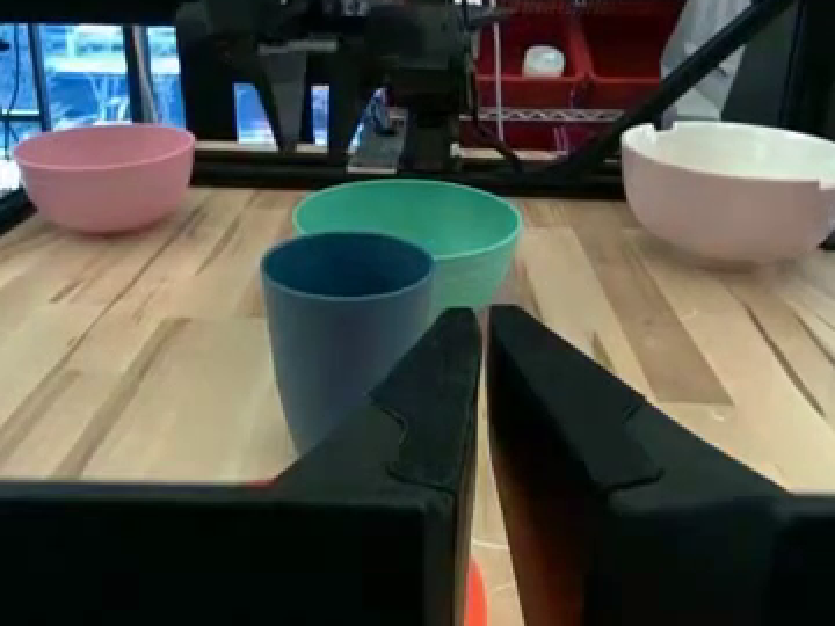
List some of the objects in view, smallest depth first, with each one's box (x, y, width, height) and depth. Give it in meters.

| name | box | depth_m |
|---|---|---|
| blue cup | [262, 232, 172, 222] | 0.296 |
| pink bowl | [14, 125, 181, 109] | 0.578 |
| red plastic bin | [475, 14, 114, 95] | 2.120 |
| red plastic bin | [582, 2, 100, 107] | 2.208 |

